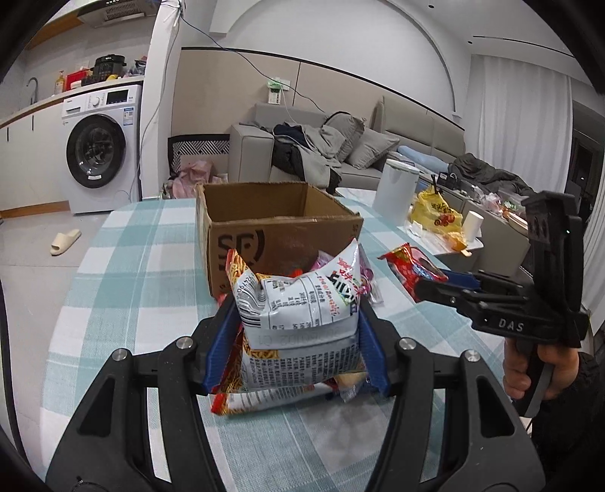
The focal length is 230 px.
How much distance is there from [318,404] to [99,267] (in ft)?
1.186

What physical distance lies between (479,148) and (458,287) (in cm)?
376.1

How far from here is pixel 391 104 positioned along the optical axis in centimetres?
208.6

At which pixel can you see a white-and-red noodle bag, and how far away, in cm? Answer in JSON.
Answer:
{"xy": [298, 313], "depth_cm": 9.2}

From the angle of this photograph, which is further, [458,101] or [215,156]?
[458,101]

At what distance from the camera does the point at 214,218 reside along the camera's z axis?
1.240ft

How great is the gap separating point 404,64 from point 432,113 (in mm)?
787

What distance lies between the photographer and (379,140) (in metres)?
1.727

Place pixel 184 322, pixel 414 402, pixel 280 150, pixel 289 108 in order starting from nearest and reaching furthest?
pixel 414 402 → pixel 184 322 → pixel 280 150 → pixel 289 108

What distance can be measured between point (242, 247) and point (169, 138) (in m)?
1.804

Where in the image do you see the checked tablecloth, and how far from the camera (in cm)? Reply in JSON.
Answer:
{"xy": [125, 265], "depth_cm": 29.1}

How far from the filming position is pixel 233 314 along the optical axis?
9.9cm

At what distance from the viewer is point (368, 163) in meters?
1.769

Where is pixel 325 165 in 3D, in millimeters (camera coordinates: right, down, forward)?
(182, -452, 1425)

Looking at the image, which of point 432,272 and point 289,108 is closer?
point 432,272

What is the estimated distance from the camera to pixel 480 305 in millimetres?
122

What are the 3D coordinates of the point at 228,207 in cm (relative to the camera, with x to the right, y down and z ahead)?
(-11.6, -4.9, 37.9)

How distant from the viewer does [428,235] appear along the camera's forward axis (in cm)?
80.1

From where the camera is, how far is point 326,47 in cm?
167.4
